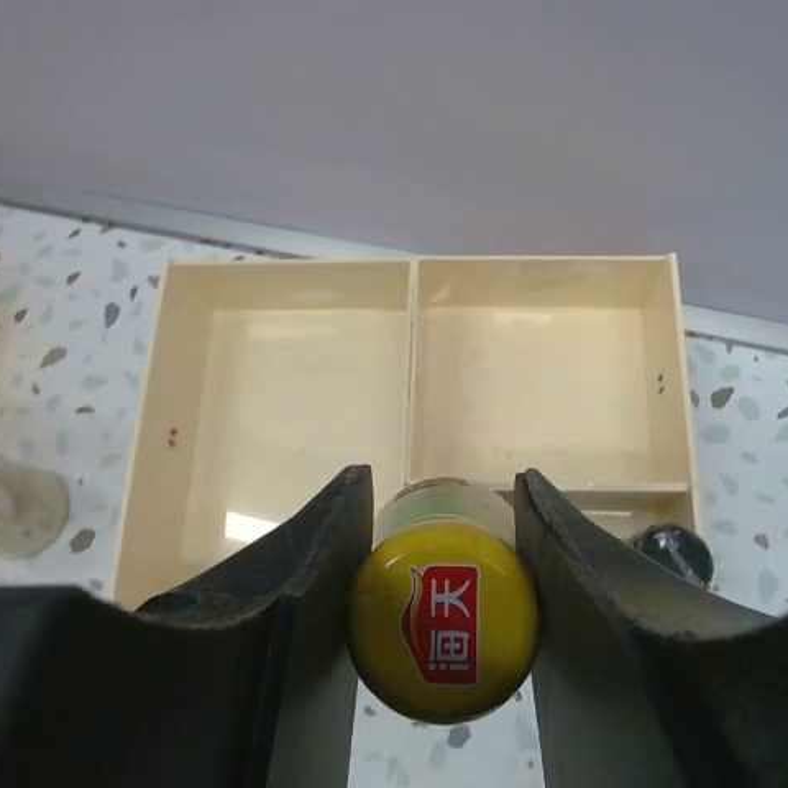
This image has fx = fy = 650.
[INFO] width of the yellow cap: 0.030 m
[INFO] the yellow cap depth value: 0.100 m
